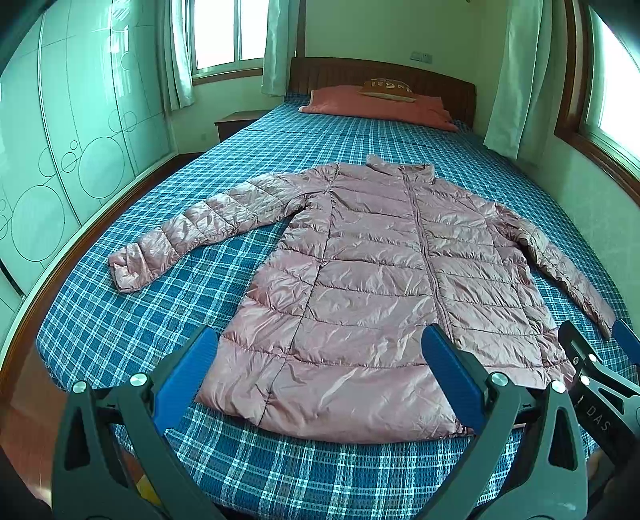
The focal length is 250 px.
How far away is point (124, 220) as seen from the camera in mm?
506

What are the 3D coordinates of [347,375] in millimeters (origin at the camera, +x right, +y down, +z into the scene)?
(32, 125, 246)

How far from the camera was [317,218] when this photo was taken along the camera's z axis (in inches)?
16.34

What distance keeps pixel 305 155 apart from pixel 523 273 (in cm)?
69.9

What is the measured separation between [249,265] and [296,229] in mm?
98

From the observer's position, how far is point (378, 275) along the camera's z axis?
1.075 ft

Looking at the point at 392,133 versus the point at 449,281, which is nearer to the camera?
the point at 449,281

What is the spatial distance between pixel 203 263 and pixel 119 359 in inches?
8.86

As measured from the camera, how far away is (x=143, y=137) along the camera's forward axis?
1.669 metres

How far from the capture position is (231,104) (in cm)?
181.4

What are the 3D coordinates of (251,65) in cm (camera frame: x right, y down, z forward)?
(-59.0, -171.7, 161.9)

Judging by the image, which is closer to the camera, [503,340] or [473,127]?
[503,340]

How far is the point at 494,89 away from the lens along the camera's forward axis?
112.3 centimetres

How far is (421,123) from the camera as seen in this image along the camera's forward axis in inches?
48.20

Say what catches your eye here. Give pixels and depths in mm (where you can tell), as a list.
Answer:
- blue plaid cover [168, 320]: 318 mm
- pink quilted puffer jacket [372, 288]: 312 mm
- wooden headboard [380, 72]: 1400 mm
- red pillow [380, 106]: 1261 mm
- wardrobe [60, 140]
- nightstand [236, 122]: 1600 mm

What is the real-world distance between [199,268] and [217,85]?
7.207ft

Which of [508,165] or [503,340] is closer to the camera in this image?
[503,340]

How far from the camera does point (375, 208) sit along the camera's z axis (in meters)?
0.456
